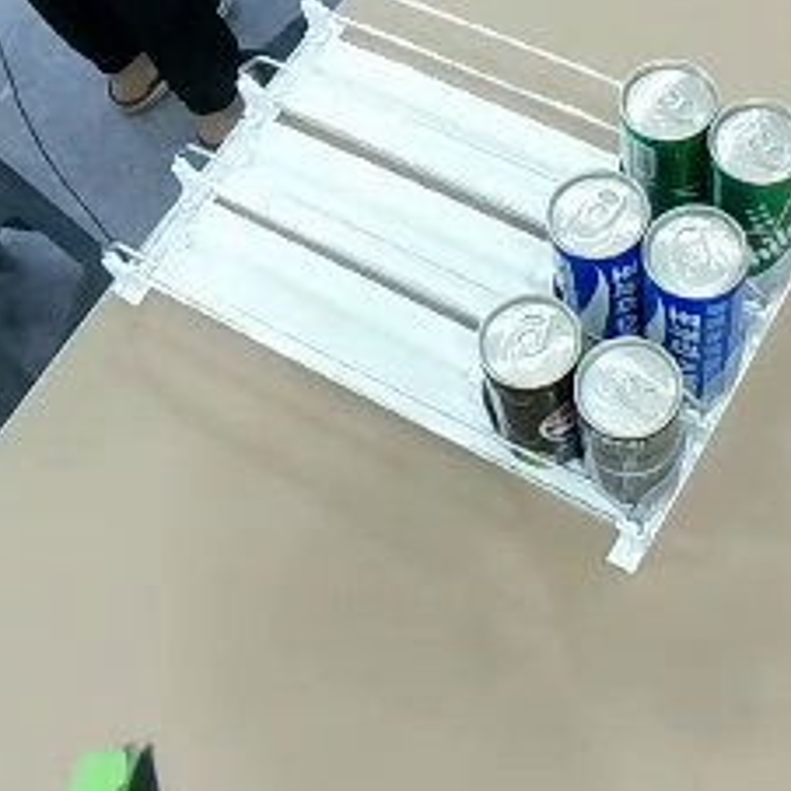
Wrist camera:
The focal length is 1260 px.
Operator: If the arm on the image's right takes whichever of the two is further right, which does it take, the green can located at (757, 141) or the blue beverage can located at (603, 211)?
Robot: the green can
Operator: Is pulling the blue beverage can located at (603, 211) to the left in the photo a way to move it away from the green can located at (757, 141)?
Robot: yes
